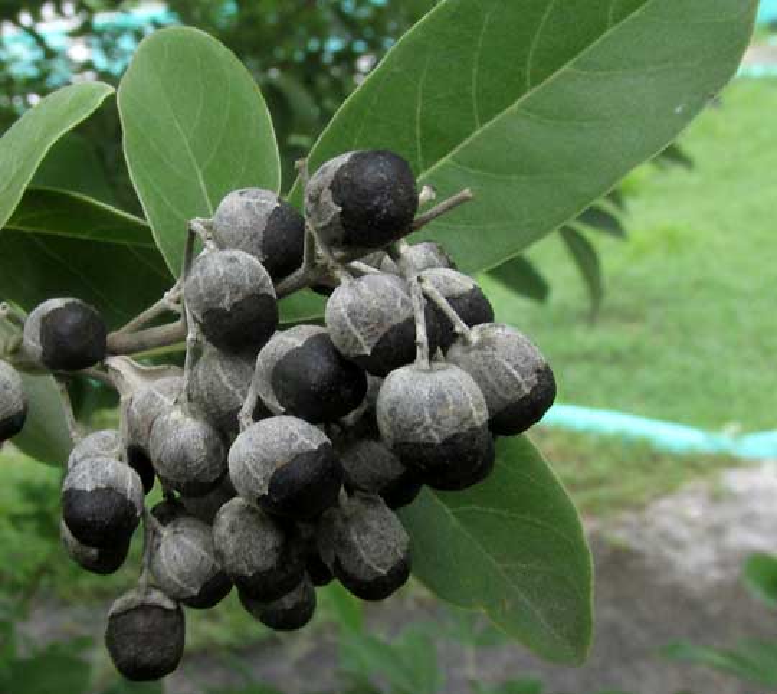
A grasp on the green leaf near x=193, y=131 requires a jaw opening of about 1.0 cm.
Looking at the gray fuzzy berry near x=507, y=376 and the green leaf near x=193, y=131, the one further back is the green leaf.
The unripe fruit near x=435, y=422 sits 9.5 cm from the camera.
